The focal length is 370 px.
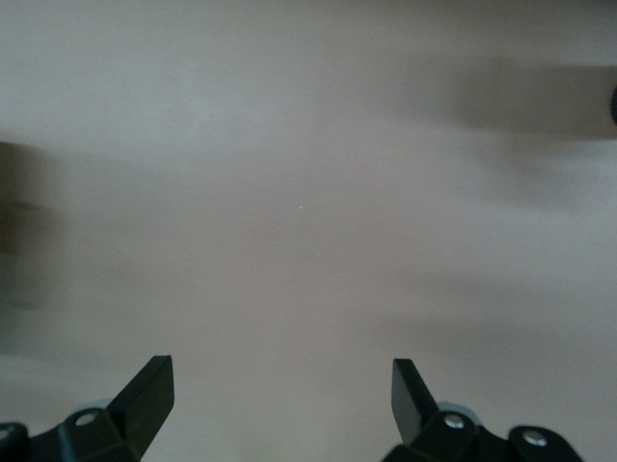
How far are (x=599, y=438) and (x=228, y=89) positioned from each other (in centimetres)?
78.3

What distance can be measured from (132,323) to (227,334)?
0.520ft

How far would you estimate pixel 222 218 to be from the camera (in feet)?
1.875

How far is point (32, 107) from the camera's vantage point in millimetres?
564

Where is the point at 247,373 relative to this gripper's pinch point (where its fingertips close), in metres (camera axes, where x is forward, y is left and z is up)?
(0.445, 0.093, -0.172)

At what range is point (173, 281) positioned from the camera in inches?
23.33

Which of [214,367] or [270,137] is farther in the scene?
[214,367]

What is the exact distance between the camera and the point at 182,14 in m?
0.528

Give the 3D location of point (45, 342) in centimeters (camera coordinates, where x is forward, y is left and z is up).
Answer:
(62.5, 44.8, -18.6)

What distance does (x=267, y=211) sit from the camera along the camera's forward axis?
565 millimetres

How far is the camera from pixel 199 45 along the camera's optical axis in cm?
53.4

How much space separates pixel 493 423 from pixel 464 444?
610 millimetres

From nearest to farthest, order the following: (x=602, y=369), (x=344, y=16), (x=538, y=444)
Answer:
(x=538, y=444)
(x=344, y=16)
(x=602, y=369)

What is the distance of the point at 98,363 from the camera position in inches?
24.58

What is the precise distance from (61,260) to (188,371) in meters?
0.274

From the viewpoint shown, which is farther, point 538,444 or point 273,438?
point 273,438

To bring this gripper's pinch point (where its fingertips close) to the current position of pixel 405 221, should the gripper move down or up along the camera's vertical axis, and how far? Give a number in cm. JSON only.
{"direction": "up", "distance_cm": 7.6}

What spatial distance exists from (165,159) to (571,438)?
2.525 feet

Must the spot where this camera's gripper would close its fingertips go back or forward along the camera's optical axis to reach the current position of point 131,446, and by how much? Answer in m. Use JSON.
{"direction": "back", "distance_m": 0.046}

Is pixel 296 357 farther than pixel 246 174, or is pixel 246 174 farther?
pixel 296 357

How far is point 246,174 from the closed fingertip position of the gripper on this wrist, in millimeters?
430

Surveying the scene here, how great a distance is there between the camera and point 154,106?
552 mm

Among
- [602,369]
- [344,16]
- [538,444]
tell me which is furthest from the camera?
[602,369]

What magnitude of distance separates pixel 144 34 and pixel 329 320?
508 millimetres

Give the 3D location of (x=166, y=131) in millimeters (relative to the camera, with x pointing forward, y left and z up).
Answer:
(556, 217, 152)

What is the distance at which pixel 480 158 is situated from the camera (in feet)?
1.744

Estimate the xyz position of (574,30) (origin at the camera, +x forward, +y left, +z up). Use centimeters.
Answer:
(49.7, -35.4, 27.2)
